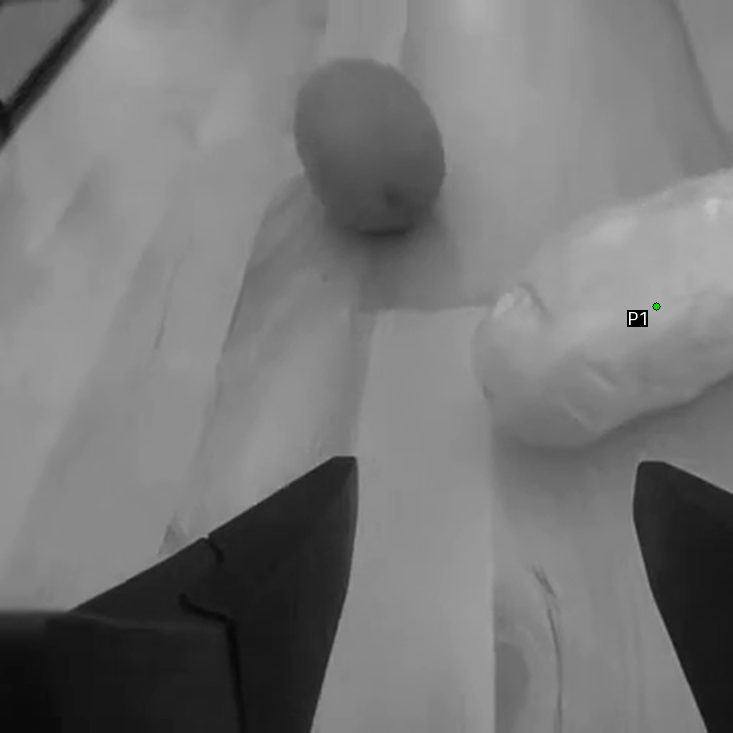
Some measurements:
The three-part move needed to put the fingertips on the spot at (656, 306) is 0.038 metres right, 0.016 metres up and 0.052 metres forward.
